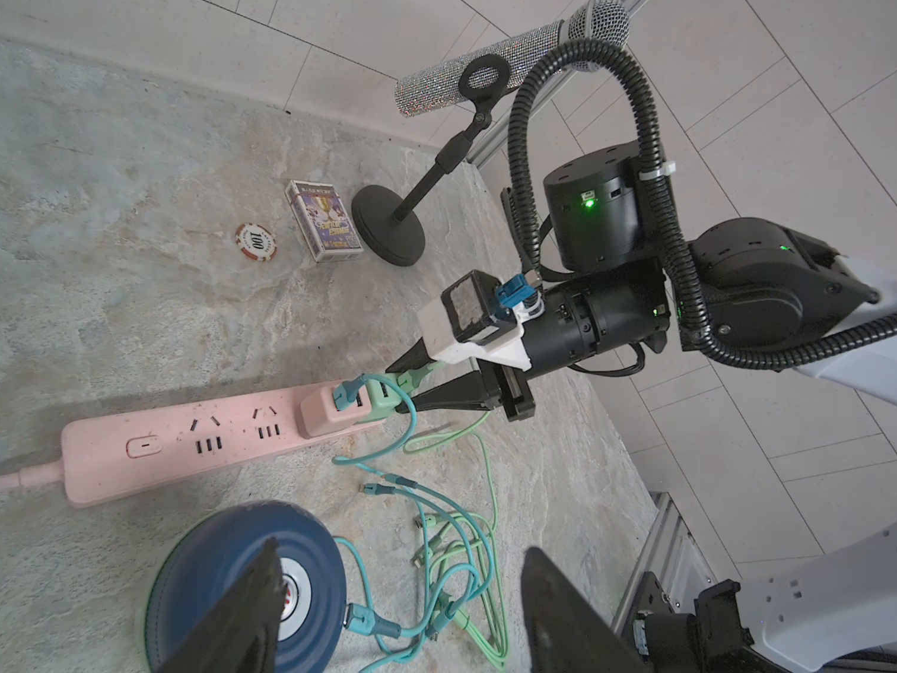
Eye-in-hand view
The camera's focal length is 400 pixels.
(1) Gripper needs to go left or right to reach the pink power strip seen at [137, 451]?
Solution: left
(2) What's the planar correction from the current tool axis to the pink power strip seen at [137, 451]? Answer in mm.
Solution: left: 157 mm; down: 76 mm
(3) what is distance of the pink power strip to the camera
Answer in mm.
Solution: 236 mm
